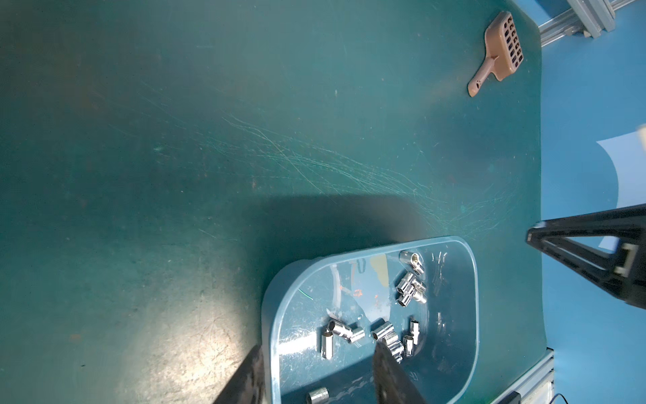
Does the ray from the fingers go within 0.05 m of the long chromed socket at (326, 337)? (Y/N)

N

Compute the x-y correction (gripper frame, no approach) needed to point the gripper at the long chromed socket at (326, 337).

6 mm right, 115 mm down

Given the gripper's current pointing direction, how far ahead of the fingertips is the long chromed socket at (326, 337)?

Approx. 82 mm

